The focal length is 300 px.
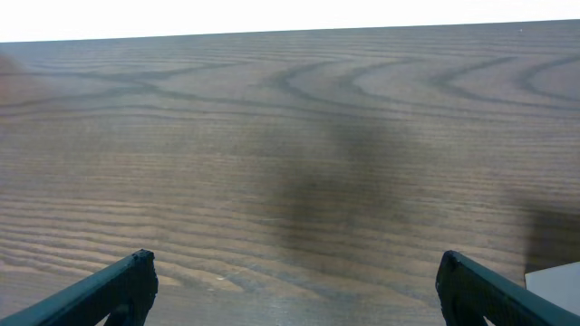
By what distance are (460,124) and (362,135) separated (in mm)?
111

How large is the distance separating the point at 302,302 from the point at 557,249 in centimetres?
23.2

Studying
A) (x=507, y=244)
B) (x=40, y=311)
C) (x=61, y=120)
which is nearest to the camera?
(x=40, y=311)

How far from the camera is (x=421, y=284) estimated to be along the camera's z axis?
0.848 feet

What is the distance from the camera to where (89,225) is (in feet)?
1.06

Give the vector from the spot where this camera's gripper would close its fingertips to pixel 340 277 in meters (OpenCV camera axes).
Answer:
(0.045, 0.070, 0.174)

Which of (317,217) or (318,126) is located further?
(318,126)

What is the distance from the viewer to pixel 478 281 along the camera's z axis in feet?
0.24

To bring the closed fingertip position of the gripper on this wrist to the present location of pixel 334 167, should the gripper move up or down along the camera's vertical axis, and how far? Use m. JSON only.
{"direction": "up", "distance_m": 0.029}

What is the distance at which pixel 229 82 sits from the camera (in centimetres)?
40.2

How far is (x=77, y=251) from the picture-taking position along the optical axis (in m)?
0.31

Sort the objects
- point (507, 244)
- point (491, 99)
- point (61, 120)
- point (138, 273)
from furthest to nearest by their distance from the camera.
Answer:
1. point (61, 120)
2. point (491, 99)
3. point (507, 244)
4. point (138, 273)

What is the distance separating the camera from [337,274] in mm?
270

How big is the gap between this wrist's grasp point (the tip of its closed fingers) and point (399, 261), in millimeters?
208

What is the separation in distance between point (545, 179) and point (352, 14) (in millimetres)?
296

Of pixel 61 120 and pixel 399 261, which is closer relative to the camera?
pixel 399 261

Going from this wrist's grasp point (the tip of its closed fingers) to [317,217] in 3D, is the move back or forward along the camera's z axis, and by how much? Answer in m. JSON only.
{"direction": "forward", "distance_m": 0.202}

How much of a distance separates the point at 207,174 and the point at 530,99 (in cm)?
38.0

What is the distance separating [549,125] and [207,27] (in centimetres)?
45.6

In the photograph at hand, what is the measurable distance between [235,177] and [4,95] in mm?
409

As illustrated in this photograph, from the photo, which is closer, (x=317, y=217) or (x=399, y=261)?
(x=399, y=261)

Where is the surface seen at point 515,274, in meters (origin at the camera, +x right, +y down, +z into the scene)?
(0.194, 0.097, 0.253)

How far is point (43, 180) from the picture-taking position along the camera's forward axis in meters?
0.36

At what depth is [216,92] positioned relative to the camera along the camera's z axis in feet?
1.30

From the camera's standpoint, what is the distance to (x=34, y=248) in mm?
318

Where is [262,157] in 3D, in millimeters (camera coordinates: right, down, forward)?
(-34, -8, 339)

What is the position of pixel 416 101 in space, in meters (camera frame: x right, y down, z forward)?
(0.148, -0.074, 0.351)
